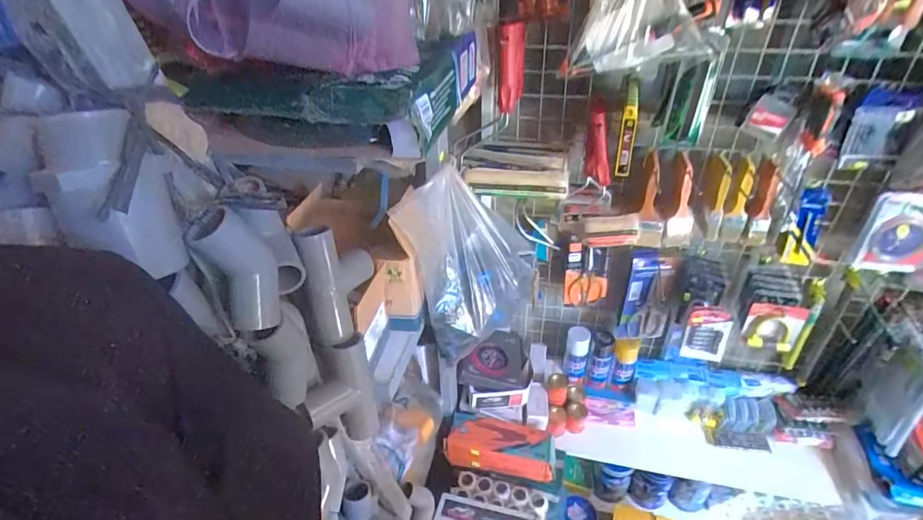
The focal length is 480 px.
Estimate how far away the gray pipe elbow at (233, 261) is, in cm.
32.5
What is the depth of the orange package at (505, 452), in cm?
122.2
